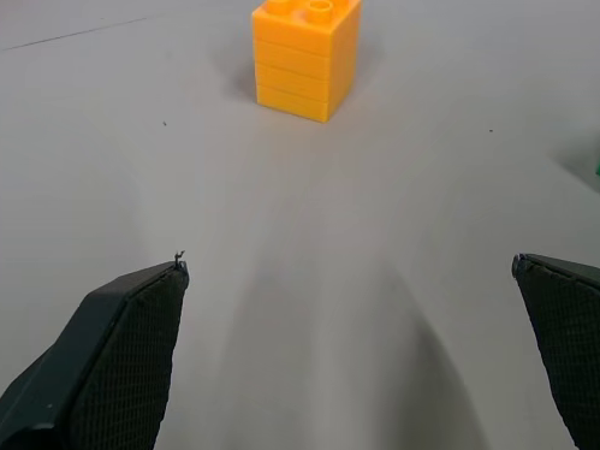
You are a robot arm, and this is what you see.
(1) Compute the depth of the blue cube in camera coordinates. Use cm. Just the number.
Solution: not in view
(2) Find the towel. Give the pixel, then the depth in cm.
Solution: no towel visible
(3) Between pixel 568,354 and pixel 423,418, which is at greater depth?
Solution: pixel 423,418
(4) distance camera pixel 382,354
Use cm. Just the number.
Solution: 12.6
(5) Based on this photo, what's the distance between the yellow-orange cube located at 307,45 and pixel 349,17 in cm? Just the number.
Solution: 2.1
